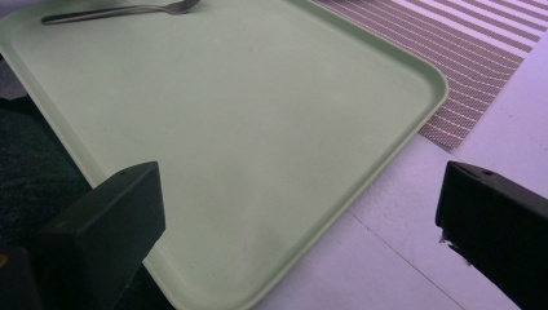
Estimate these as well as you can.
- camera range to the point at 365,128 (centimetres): 22.2
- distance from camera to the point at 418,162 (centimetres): 20.8
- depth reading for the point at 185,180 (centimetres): 19.9
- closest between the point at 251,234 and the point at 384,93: point at 251,234
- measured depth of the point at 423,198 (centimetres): 19.3
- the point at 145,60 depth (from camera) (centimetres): 26.9
